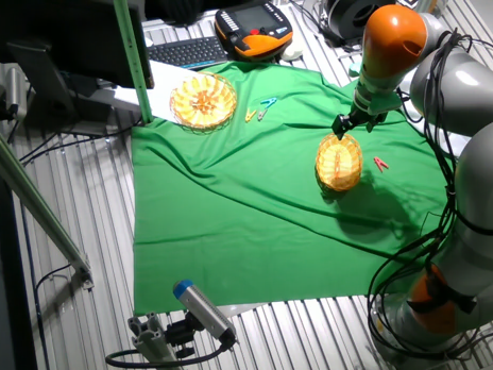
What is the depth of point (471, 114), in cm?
82.1
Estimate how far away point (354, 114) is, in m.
1.218
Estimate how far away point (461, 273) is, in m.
0.884
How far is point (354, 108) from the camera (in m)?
1.208
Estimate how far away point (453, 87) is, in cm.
82.1
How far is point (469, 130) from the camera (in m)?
0.844
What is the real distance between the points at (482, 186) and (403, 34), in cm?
37.7
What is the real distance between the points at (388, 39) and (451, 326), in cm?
57.5
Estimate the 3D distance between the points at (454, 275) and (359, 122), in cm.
49.7
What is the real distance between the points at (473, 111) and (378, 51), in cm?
25.2
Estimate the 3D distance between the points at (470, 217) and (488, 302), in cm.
27.0
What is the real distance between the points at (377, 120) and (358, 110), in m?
0.127
